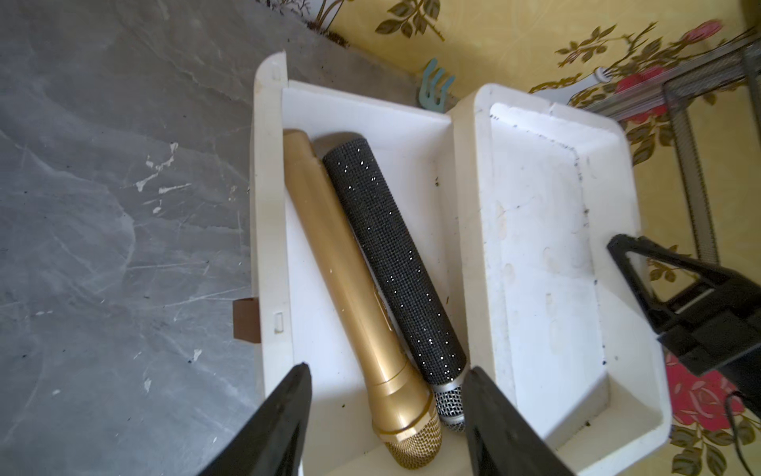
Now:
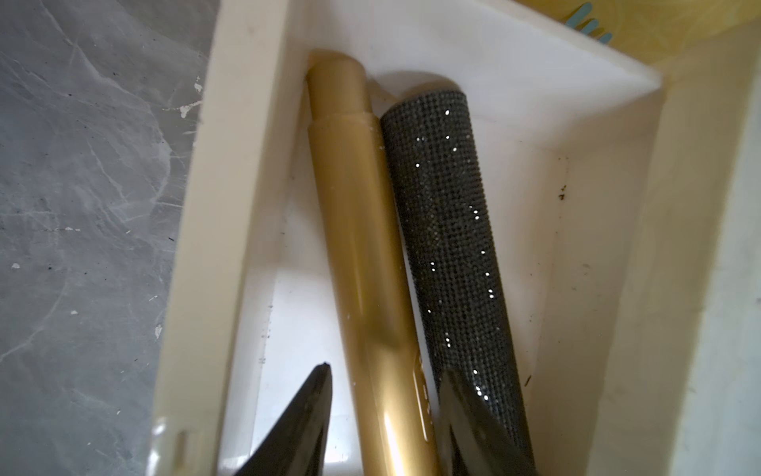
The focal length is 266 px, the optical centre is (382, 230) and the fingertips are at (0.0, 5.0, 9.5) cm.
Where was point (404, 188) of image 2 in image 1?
[344, 194]
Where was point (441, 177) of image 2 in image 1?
[364, 183]
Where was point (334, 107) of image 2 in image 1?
[296, 158]
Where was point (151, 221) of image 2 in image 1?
[124, 286]
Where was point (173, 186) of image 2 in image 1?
[140, 251]
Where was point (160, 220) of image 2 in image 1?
[133, 283]
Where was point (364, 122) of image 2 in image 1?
[314, 163]
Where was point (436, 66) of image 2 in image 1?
[347, 128]
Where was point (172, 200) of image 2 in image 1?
[142, 263]
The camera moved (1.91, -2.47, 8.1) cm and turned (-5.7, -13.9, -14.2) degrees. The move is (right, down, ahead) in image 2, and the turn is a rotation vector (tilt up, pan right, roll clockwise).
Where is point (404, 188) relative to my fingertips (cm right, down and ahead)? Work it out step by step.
In image 1: (344, 194)
Lens distortion: small, but non-square pixels can throw off triangulation
Depth by eye ≈ 11.3 cm
Right of the camera = (x - centre x) × depth / focal length = (404 - 382) × 11.3 / 266 = 0.9 cm
Down from the camera = (y - centre y) × depth / focal length = (188 - 230) × 11.3 / 266 = -1.8 cm
From the fingertips = (right, down, depth) - fingertips = (0.9, -1.8, 11.3) - (0.0, 5.0, 9.5) = (0.9, -6.8, 1.8) cm
Is that point where the fingertips would close? no
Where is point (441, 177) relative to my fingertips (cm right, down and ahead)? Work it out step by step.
In image 1: (364, 183)
Lens distortion: small, but non-square pixels can throw off triangulation
Depth by eye ≈ 10.8 cm
Right of the camera ≈ 2.4 cm
Down from the camera ≈ -2.0 cm
From the fingertips = (right, down, depth) - fingertips = (2.4, -2.0, 10.8) - (0.0, 5.0, 9.5) = (2.4, -7.0, 1.3) cm
Is that point where the fingertips would close? no
